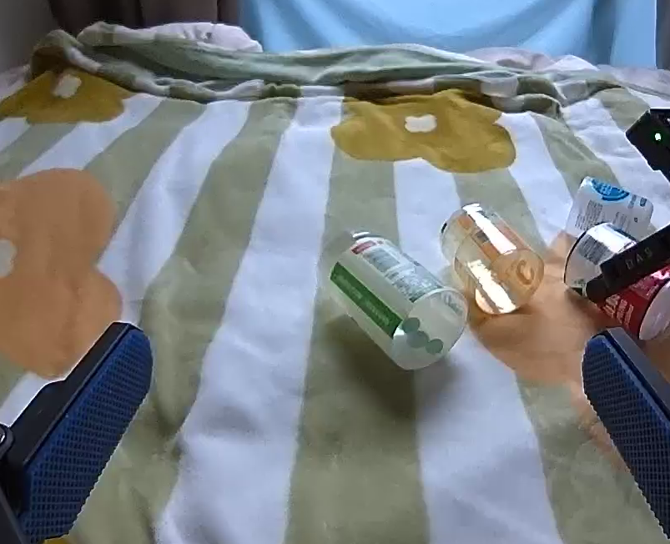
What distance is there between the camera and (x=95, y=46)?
0.71 m

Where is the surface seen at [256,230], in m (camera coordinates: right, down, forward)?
(-0.074, -0.038, 0.478)

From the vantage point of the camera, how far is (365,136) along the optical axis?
63.7cm

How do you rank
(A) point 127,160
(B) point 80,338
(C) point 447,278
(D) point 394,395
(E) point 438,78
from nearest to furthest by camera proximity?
(D) point 394,395
(B) point 80,338
(C) point 447,278
(A) point 127,160
(E) point 438,78

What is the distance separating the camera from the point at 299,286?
41.4cm

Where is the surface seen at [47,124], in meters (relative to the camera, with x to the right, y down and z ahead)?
(-0.373, -0.173, 0.568)

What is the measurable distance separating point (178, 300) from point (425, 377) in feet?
0.65

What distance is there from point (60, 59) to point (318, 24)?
0.66 metres

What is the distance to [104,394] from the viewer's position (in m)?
0.10

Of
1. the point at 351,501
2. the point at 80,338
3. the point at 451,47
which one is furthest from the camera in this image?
the point at 451,47

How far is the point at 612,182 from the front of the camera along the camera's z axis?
0.55m

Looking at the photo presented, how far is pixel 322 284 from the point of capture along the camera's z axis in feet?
1.36

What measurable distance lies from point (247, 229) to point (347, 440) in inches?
9.71

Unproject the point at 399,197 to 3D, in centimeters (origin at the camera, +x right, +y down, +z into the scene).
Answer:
(6.7, -7.8, 53.0)

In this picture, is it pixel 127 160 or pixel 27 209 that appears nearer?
pixel 27 209

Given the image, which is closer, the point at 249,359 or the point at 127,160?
the point at 249,359

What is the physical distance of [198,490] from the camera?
0.845 feet

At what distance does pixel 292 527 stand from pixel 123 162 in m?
0.43

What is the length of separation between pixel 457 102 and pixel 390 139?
0.14m

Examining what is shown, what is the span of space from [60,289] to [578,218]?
1.509 feet

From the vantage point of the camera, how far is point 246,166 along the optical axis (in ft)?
1.84

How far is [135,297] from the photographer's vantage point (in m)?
0.40

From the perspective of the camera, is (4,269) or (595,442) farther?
(4,269)
